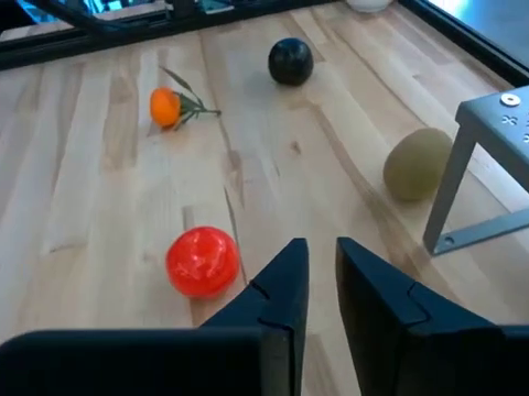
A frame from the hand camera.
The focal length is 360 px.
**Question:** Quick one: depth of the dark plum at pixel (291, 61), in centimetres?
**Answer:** 44.2cm from the camera.

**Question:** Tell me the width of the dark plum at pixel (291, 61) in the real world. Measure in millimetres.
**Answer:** The dark plum at pixel (291, 61): about 57mm.

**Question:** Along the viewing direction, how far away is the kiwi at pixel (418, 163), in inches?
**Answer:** The camera is 11.8in from the kiwi at pixel (418, 163).

